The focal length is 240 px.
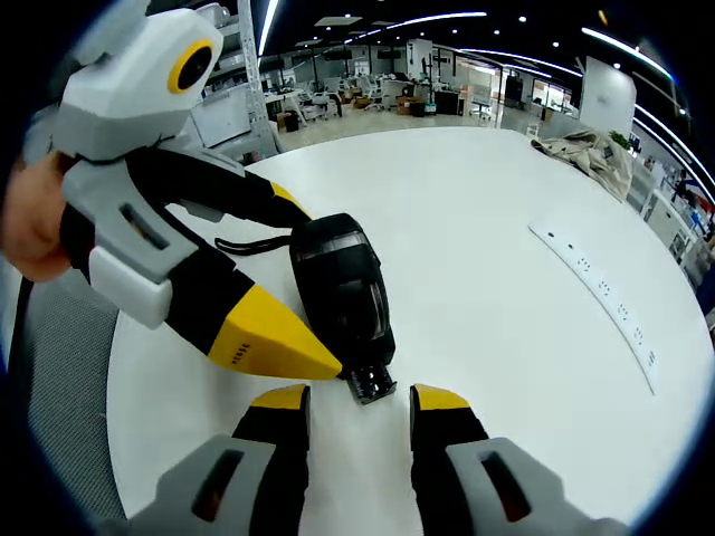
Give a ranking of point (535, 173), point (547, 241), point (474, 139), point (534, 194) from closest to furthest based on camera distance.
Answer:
point (547, 241)
point (534, 194)
point (535, 173)
point (474, 139)

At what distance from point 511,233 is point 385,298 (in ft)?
0.70

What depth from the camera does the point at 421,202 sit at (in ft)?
0.95

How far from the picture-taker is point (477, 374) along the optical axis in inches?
5.77

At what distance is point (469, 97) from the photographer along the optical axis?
11.805 ft

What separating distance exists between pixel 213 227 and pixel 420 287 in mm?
302

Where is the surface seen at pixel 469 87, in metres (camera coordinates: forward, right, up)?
(3.553, 2.368, 4.126)

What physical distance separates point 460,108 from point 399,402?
5.53 metres

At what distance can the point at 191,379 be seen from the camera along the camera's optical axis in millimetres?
152

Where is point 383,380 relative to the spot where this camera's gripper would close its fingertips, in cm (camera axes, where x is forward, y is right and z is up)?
(1.2, 1.0, -0.4)

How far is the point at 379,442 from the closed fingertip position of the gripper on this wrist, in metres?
0.05

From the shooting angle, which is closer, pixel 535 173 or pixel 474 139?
pixel 535 173

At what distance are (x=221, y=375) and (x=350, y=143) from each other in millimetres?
506

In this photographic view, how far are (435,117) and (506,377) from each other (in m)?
4.73

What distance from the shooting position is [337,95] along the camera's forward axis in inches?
139.68

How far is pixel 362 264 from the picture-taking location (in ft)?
0.38

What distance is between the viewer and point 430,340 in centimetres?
16.9

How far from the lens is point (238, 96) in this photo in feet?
2.41

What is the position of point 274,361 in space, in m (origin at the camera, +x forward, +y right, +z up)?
(0.075, -0.031, -0.030)

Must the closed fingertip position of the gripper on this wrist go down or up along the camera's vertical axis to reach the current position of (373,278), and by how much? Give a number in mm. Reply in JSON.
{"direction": "up", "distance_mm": 60}

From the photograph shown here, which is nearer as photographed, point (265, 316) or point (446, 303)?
point (265, 316)

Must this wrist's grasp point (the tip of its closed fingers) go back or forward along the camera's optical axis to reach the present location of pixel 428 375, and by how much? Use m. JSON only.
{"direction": "forward", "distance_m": 0.026}

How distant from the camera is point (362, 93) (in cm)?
407.5

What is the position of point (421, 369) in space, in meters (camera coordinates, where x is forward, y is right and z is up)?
(0.155, 0.043, -0.066)

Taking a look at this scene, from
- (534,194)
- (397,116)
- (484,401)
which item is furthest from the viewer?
(397,116)

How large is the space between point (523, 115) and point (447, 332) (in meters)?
6.12

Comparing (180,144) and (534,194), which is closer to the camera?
(180,144)
